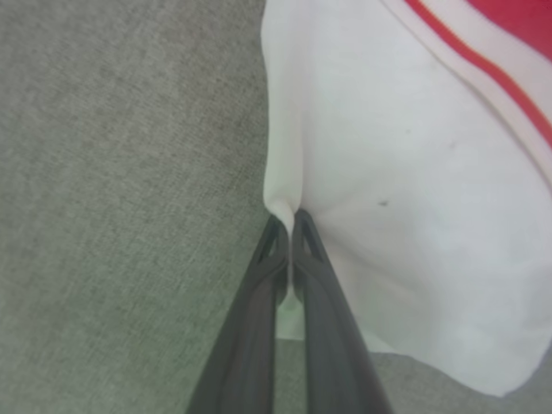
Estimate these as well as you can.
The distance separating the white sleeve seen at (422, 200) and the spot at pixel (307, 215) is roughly 0.04 m.
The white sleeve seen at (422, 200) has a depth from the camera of 0.09 m.
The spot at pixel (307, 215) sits 0.09 m from the camera.
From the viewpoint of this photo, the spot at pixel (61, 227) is 0.10 m away.
